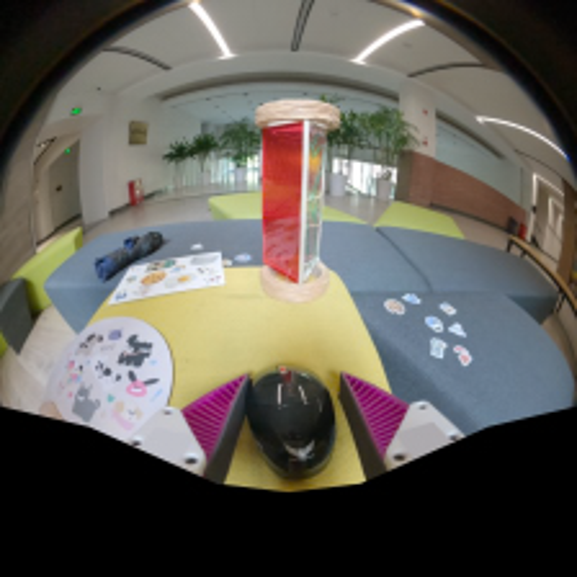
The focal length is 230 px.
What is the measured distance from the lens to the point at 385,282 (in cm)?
46.2

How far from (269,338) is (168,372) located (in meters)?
0.117

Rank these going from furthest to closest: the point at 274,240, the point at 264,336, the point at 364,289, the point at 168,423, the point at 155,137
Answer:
the point at 155,137
the point at 364,289
the point at 274,240
the point at 264,336
the point at 168,423

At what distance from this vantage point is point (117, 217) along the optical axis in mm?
3152

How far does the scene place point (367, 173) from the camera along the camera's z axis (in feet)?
13.769

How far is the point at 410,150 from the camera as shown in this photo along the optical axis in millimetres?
3310

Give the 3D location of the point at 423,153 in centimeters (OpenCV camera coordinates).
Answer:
(267.6, -267.1, 324.0)

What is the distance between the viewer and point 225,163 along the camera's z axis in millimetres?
5235

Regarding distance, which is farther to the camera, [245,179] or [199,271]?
[245,179]

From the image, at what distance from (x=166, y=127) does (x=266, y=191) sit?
6.938 metres

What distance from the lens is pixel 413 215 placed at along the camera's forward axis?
1.087 meters

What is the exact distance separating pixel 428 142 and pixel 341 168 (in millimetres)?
2057

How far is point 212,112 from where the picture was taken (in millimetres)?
4768

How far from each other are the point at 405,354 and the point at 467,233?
12.793 ft

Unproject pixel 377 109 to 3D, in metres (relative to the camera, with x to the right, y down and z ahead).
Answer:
(2.066, -4.166, 3.654)

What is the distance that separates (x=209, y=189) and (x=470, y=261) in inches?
209.94

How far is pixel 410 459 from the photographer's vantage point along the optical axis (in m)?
0.053

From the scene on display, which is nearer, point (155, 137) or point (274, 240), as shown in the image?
point (274, 240)

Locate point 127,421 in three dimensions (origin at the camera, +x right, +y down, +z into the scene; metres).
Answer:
(-0.146, 0.120, 0.133)

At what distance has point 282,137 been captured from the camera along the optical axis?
216mm

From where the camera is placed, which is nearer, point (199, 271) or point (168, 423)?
point (168, 423)

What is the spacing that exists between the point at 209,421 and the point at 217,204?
1177 millimetres

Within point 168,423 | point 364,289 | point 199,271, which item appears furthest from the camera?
point 364,289
